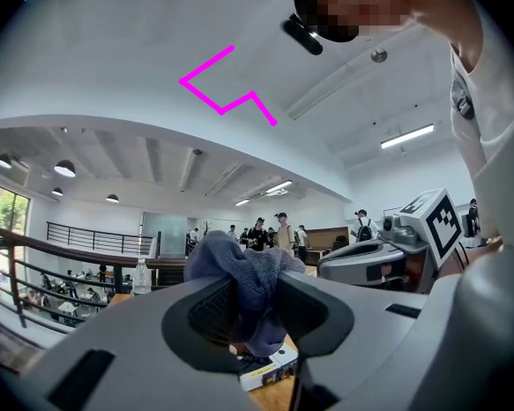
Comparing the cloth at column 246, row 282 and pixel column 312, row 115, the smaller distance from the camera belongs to the cloth at column 246, row 282.
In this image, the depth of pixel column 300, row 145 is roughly 7 ft.
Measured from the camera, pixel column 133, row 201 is 14 ft away.
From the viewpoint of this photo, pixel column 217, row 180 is 18 ft away.
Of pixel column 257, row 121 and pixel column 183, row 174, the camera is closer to pixel column 257, row 121.
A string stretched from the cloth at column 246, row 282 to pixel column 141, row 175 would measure 21 ft.
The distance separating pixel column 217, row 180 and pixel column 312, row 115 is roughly 14 ft.
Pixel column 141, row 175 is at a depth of 14 ft.
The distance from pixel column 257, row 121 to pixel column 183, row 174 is 14 ft.
